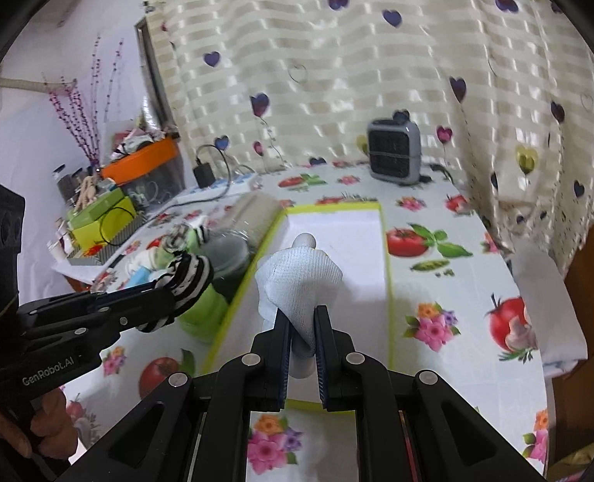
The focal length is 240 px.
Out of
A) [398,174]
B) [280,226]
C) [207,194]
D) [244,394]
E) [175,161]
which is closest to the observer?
[244,394]

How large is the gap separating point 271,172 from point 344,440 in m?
0.676

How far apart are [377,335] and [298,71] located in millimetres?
571

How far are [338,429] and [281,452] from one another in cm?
4.9

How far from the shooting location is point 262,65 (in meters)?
0.471

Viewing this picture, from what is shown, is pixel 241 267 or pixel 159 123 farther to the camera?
pixel 159 123

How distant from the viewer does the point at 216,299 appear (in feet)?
0.723

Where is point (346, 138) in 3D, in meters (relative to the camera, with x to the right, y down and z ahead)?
(0.127, -0.270, 0.572)

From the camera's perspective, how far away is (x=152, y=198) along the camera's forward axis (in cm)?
69.1

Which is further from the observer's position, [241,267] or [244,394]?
[241,267]

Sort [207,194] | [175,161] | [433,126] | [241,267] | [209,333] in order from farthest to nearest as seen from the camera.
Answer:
[175,161] → [207,194] → [433,126] → [241,267] → [209,333]

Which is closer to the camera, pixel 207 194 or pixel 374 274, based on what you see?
pixel 374 274

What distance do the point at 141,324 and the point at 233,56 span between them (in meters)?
0.683

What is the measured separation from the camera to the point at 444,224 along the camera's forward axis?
0.315 metres

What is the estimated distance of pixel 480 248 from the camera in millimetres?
250

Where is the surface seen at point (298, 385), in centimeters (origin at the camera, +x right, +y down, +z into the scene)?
(0.1, 12.3, 17.6)

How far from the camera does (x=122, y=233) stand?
1.819 feet

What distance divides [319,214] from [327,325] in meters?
0.282

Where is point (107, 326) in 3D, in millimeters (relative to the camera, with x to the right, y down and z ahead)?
(-96, 42, 85)

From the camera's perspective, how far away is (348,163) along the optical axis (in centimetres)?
61.2

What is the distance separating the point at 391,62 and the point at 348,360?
0.611 metres

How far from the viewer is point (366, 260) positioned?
11.37 inches

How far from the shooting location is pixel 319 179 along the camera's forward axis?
55.6 cm
